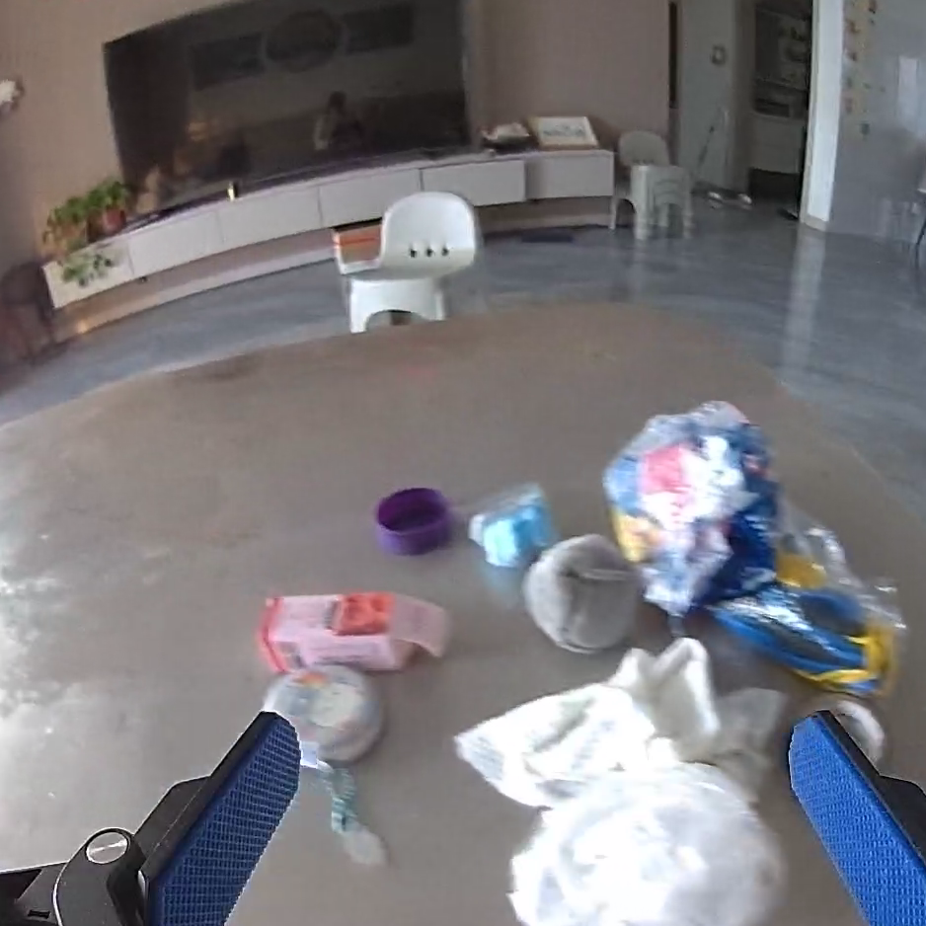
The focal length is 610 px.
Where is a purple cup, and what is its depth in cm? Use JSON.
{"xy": [414, 516], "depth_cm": 38.7}
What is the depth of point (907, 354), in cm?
165.7
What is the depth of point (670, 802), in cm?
19.6
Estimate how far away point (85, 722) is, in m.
0.26
